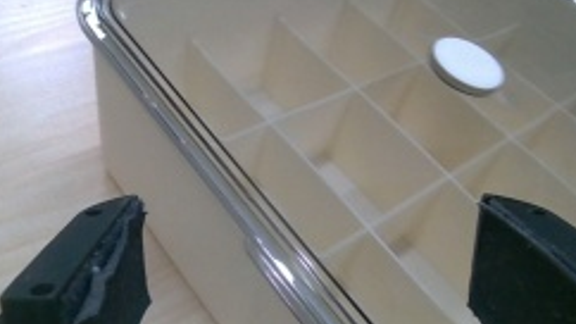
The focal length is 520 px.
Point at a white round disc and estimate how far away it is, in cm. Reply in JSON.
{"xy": [467, 67], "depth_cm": 23.5}
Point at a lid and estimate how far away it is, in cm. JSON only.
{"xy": [379, 41], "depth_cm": 30.2}
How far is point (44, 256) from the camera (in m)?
0.078
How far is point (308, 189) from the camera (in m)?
0.222
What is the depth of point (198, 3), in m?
0.237
